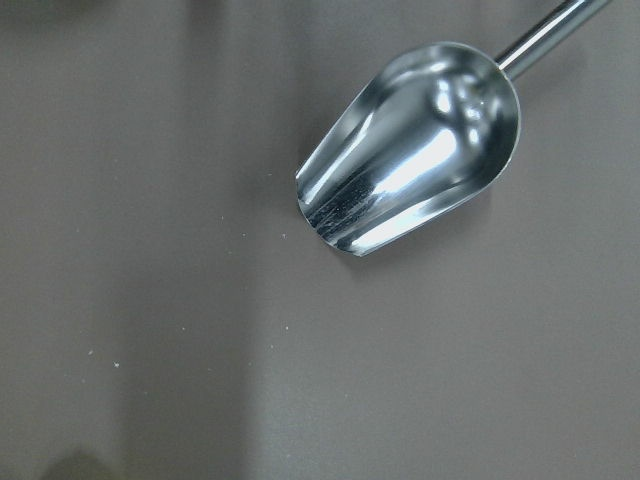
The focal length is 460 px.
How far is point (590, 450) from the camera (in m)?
0.317
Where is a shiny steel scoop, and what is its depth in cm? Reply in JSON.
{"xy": [410, 150], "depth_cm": 29.5}
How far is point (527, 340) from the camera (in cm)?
31.7
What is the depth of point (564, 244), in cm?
31.9
